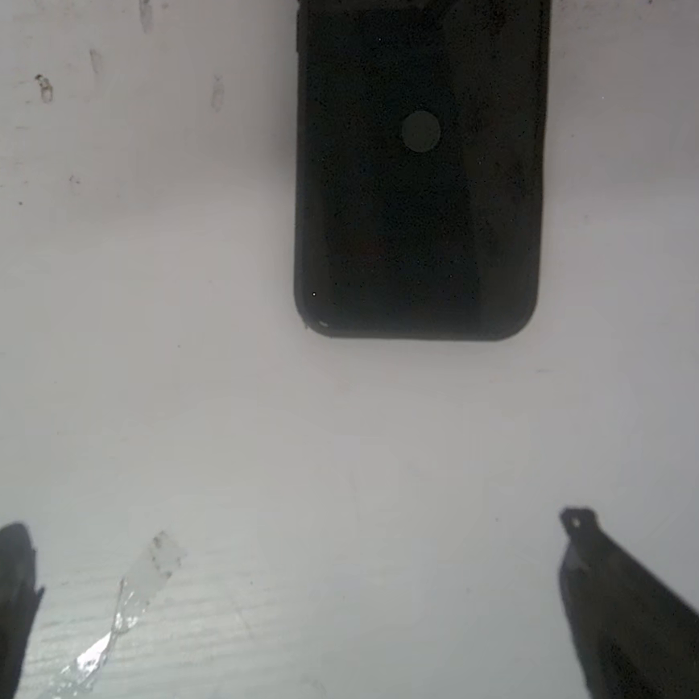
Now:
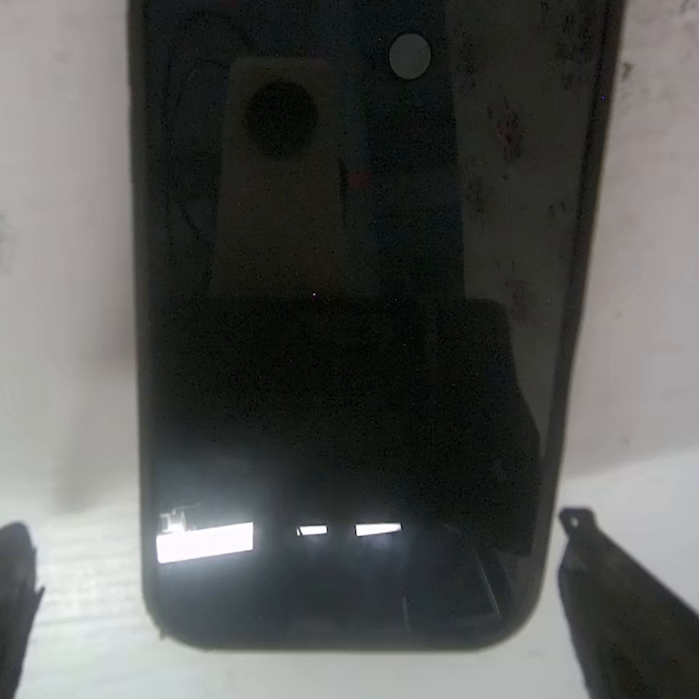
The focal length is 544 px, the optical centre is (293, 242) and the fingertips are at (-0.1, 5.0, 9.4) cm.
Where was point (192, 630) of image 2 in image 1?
[322, 320]
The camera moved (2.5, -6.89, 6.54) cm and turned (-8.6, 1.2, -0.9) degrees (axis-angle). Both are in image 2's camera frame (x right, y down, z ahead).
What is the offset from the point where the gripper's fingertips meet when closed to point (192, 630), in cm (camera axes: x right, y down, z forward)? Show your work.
Same point in image 1: (322, 320)
Lens distortion: small
With the camera's turn undone = (322, 320) rotated by (8.6, -1.2, 0.9) degrees = (310, 238)
Shift in y = 238 − 630 = -392 px
Pixels from centre = 238 − 242 = -4 px
Depth = (focal length × move down − pixels from centre × move ahead) ÷ shift = (544 × (-6.89) − (-4) × 6.54) ÷ (-392) = (-3748.16 − (-26.16)) ÷ (-392) = -3722 ÷ (-392) = 9.5 cm
Right of the camera ≈ -1.8 cm
Down from the camera ≈ 6.4 cm
Offset = (right, down, depth) − fingertips = (-1.8, 6.4, 9.5) − (-0.1, 5.0, 9.4) = (-1.7, 1.4, 0.1) cm
Between the fingers? maybe
